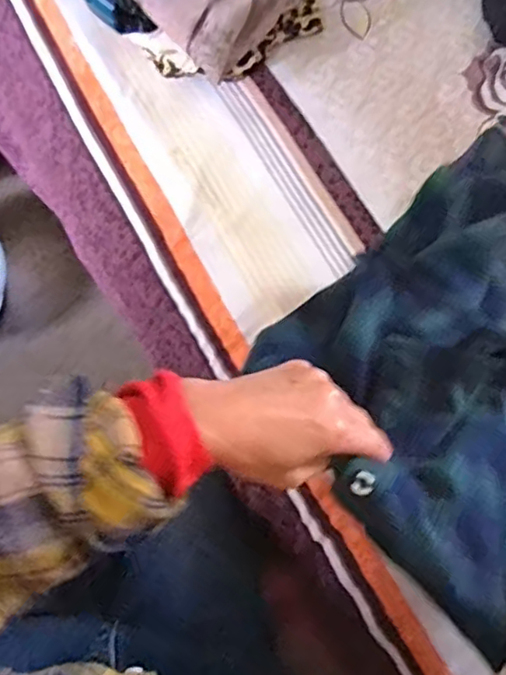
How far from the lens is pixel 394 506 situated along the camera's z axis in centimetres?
38.0

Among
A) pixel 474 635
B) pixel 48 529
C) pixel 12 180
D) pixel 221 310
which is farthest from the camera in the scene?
pixel 12 180

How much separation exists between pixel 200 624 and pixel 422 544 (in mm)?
242

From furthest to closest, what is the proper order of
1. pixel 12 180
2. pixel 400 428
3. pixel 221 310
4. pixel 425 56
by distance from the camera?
pixel 12 180, pixel 425 56, pixel 221 310, pixel 400 428

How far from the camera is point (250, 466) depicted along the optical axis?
339 mm

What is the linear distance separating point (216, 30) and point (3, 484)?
1.562ft

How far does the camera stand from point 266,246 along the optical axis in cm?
59.0

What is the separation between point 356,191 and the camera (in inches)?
22.98

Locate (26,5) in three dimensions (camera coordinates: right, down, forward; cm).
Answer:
(-27.0, -39.8, 73.9)

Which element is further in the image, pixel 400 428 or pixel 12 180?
pixel 12 180

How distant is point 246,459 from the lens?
33.8 centimetres

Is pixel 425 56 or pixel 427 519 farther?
pixel 425 56

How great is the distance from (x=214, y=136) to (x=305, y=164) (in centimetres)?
10.8

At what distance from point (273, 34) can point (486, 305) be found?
1.275 ft

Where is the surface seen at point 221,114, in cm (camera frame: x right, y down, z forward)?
(-3.2, -24.3, 65.0)

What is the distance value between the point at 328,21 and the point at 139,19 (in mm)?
215

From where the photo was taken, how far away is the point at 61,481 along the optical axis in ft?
1.047

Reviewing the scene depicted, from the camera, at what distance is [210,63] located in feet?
1.982

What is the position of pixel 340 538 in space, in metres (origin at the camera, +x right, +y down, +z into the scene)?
(0.080, 0.183, 0.510)

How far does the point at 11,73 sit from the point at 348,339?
596mm

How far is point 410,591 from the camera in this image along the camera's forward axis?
47.0 cm

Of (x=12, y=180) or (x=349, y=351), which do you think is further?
(x=12, y=180)

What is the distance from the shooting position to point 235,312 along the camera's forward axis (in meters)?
0.580
